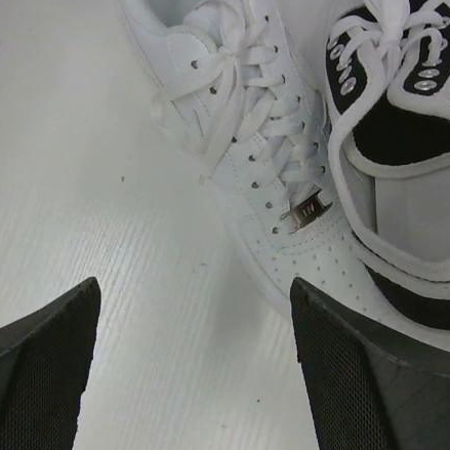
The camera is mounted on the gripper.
- finger-to-black-and-white sneaker located at (426,88) gap (millimetres): 134
- the white sneaker located at (242,106) lateral offset from jaws (millimetres; count right as positive): 23
- fingertips to the white sneaker located at (242,106) along approach axis (millimetres): 82
